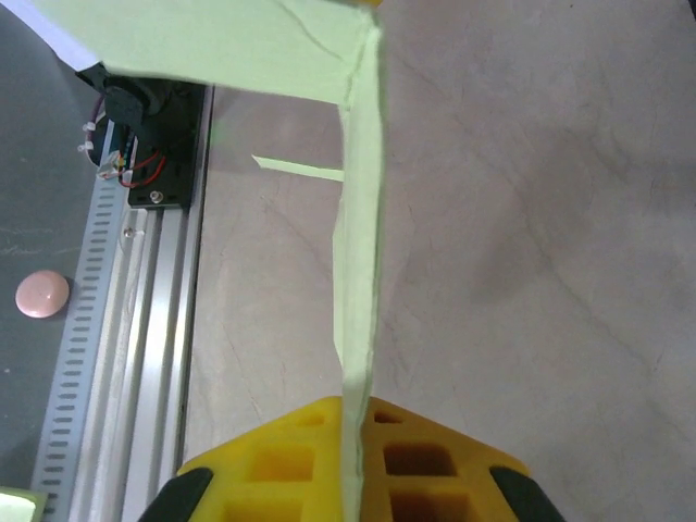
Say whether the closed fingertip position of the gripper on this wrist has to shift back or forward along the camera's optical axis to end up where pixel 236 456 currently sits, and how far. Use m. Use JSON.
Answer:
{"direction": "back", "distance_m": 0.025}

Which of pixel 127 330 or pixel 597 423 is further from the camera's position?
pixel 127 330

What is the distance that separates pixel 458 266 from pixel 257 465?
39.3cm

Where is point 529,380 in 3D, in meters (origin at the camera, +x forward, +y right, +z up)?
(0.397, 0.174, -0.110)

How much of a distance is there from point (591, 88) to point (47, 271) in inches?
25.41

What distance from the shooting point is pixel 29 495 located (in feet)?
1.232

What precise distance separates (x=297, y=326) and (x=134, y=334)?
0.553ft

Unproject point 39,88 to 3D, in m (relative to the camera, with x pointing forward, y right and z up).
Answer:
(0.549, -0.393, 0.226)

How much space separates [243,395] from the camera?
0.408m

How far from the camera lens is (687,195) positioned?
0.450m

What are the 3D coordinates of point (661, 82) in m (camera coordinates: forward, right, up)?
(0.500, 0.377, 0.213)

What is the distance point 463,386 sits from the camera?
0.398 meters

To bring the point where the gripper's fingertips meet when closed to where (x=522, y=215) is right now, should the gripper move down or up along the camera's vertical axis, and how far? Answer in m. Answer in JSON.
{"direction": "up", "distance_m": 0.085}

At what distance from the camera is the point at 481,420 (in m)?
0.388

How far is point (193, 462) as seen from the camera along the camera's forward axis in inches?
2.62

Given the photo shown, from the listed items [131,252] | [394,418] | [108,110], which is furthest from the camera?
[131,252]

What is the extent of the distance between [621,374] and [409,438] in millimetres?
413

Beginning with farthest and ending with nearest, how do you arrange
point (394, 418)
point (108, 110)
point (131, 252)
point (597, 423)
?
point (131, 252)
point (108, 110)
point (597, 423)
point (394, 418)

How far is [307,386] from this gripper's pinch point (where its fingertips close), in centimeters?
32.7

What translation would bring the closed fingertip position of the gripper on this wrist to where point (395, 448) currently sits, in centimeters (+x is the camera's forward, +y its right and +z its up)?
(-2.2, 0.7, 0.4)

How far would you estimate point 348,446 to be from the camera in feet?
0.225

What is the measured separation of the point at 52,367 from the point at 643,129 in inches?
27.04

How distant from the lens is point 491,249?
0.442 meters

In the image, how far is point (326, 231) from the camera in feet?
1.507

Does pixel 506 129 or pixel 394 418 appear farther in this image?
pixel 506 129

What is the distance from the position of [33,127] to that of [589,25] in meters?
0.712
